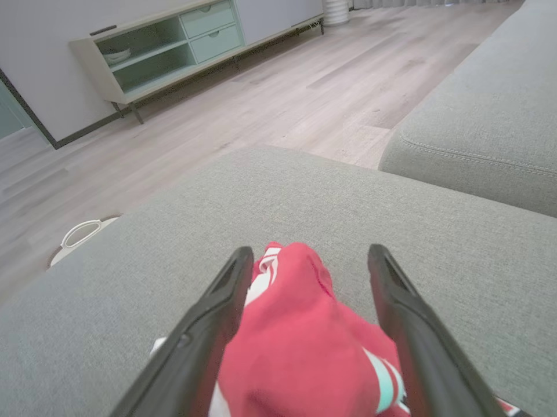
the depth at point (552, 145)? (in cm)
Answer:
34.9
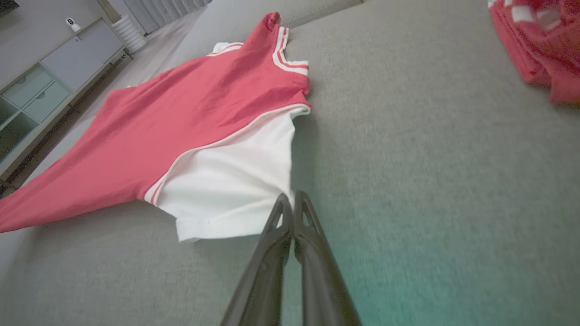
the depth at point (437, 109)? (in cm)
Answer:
15.7
